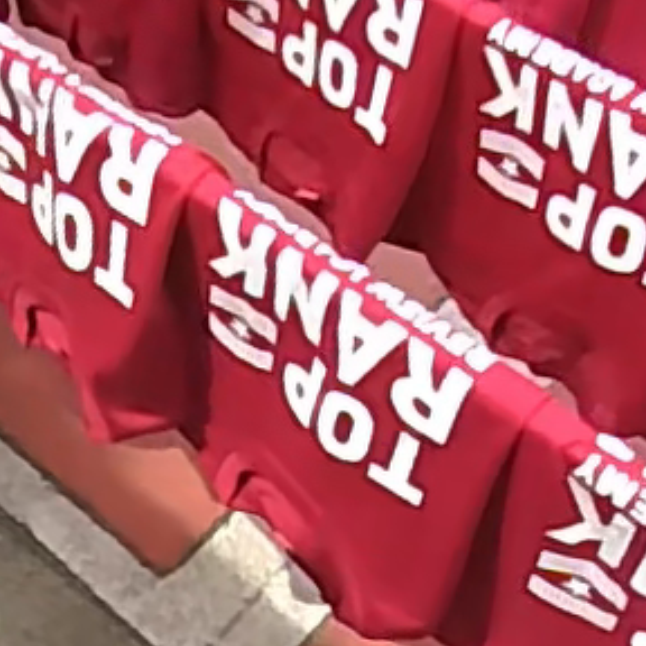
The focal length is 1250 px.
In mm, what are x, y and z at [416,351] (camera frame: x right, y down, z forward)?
(62, 20, 856)

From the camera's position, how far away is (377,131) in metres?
1.19

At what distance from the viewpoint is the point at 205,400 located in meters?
1.11

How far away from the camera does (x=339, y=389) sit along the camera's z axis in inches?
36.42

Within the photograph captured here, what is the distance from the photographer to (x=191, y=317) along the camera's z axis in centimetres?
101.8

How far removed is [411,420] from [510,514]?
110 millimetres

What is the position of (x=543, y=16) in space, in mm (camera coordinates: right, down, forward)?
(248, -344, 1478)

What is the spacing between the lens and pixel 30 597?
1.43m

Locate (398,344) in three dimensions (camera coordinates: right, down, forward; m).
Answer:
(0.051, 0.015, 0.868)

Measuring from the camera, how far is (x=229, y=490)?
1144mm

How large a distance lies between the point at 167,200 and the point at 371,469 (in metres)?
0.26

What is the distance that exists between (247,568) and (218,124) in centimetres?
52.3

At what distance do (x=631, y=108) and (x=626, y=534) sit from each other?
0.35 meters

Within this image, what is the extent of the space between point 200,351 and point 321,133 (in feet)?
1.04

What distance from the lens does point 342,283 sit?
0.88 m

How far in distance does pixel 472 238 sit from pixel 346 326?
0.39m

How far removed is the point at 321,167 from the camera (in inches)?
51.03

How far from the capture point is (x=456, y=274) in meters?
1.30
